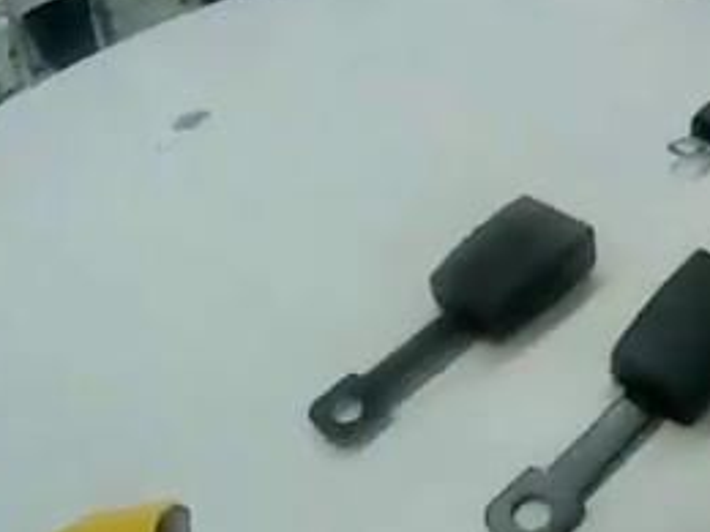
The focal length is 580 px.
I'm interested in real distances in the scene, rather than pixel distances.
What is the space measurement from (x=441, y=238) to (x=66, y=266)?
243 millimetres

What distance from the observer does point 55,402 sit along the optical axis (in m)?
0.259

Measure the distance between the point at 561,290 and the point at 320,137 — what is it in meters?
0.229

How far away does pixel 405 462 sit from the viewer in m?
0.212

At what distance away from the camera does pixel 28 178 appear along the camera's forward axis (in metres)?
0.474

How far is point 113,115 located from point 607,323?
49.8cm

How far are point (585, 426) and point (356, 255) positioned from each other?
15.4 centimetres

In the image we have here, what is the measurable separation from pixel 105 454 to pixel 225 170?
225 mm

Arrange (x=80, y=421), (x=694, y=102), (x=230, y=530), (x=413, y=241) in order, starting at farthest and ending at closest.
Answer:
(x=694, y=102) → (x=413, y=241) → (x=80, y=421) → (x=230, y=530)

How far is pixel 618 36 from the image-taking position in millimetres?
507

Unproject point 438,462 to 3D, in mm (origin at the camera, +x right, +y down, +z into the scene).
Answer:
(29, 74, 209)

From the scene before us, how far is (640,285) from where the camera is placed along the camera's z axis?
0.257m

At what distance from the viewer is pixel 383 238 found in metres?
0.321

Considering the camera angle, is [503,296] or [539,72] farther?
[539,72]

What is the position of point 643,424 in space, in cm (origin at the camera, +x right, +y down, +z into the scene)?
(10.8, 6.3, 19.8)

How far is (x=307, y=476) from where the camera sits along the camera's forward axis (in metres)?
0.215

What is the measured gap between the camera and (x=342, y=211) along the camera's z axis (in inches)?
13.57

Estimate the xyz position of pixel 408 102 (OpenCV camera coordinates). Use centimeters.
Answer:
(3.9, -12.9, 44.9)

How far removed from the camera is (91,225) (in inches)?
15.14

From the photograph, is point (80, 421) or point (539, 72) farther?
point (539, 72)

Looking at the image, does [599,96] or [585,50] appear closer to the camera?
[599,96]

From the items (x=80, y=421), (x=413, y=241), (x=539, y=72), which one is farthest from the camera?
(x=539, y=72)

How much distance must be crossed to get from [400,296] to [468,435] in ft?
0.293
